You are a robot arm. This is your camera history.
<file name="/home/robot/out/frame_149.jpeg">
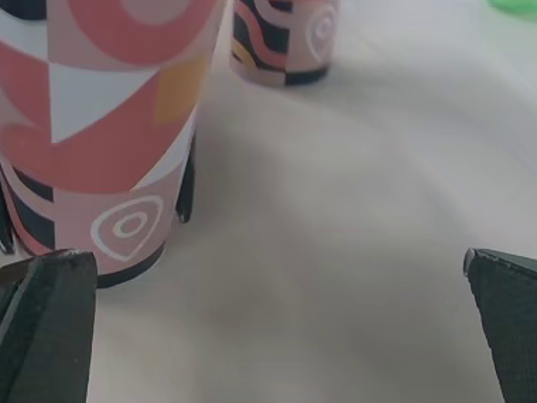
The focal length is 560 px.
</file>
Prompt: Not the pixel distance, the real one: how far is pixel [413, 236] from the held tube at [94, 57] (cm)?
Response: I'd say 14.6 centimetres.

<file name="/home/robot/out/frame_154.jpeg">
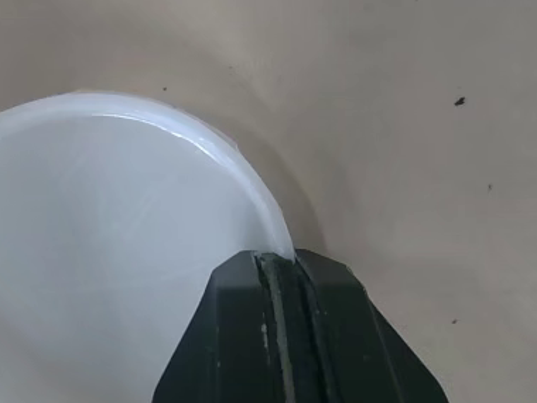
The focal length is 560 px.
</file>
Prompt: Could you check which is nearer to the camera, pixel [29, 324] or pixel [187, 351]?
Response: It looks like pixel [187, 351] is nearer.

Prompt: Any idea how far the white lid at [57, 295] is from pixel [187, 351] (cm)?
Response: Just about 4.6 centimetres.

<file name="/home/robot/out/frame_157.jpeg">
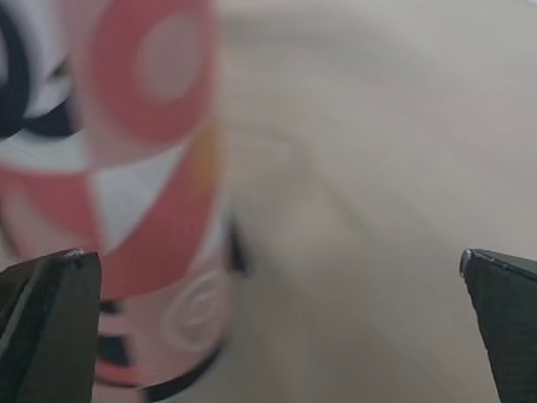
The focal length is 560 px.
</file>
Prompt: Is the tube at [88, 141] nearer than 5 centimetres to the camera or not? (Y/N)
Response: N.

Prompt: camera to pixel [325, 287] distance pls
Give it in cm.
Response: Around 20.7 centimetres.

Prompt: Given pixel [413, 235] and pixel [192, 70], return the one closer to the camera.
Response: The closer one is pixel [192, 70].

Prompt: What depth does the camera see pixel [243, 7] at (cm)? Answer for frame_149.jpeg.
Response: Approximately 31.6 centimetres.

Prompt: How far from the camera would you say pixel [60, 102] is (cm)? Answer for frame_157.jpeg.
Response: Roughly 11.3 centimetres.

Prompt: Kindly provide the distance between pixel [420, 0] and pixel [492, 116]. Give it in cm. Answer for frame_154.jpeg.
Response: Roughly 2.4 centimetres.

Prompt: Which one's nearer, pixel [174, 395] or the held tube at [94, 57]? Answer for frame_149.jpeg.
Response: The held tube at [94, 57] is closest.

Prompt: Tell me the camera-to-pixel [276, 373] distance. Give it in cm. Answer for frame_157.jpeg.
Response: Depth: 17.8 centimetres.

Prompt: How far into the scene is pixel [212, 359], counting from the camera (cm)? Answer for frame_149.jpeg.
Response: I'd say 16.1 centimetres.

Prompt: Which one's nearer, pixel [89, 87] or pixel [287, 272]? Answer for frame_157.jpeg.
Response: Pixel [89, 87] is closest.

